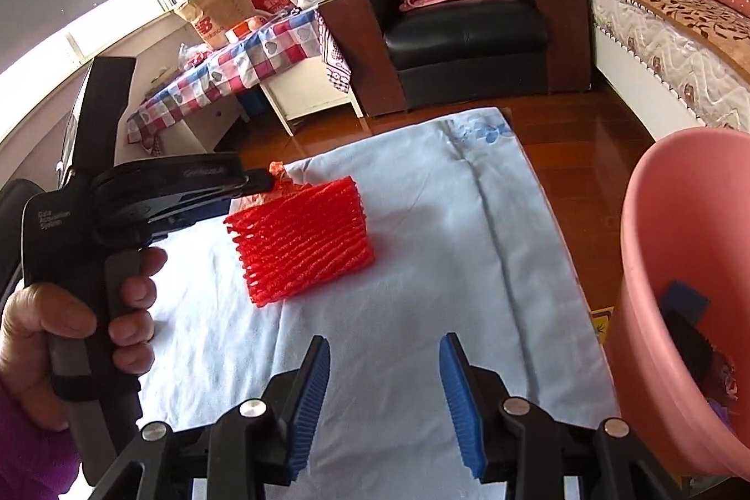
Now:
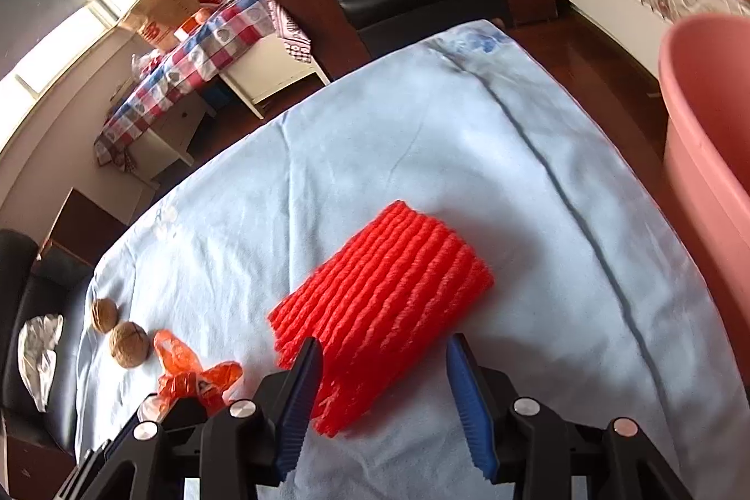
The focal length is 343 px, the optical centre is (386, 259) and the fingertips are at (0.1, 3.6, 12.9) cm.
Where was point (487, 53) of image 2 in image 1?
[488, 143]
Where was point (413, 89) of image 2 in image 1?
[417, 166]
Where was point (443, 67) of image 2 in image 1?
[445, 152]
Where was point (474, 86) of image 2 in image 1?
[466, 175]
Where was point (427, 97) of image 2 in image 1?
[426, 177]
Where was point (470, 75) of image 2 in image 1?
[466, 164]
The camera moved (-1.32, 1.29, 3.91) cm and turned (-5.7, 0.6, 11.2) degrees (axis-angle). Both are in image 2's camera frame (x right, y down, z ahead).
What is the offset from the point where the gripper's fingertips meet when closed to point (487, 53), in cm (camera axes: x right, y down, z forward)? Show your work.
Match in image 1: (488, 143)
Lens distortion: too large to triangulate
Depth by eye ≈ 18.4 cm
Right of the camera ≈ 6.4 cm
Down from the camera ≈ -13.2 cm
Offset = (right, down, depth) - fingertips = (6.4, -13.2, 18.4) - (0.1, 3.6, 12.9) = (6.3, -16.8, 5.5) cm
Between the fingers? no
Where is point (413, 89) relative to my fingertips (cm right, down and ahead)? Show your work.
Match in image 1: (417, 166)
Lens distortion: too large to triangulate
Depth by eye ≈ 19.4 cm
Right of the camera ≈ 1.7 cm
Down from the camera ≈ -10.6 cm
Offset = (right, down, depth) - fingertips = (1.7, -10.6, 19.4) - (0.1, 3.6, 12.9) = (1.6, -14.2, 6.5) cm
Between the fingers? no
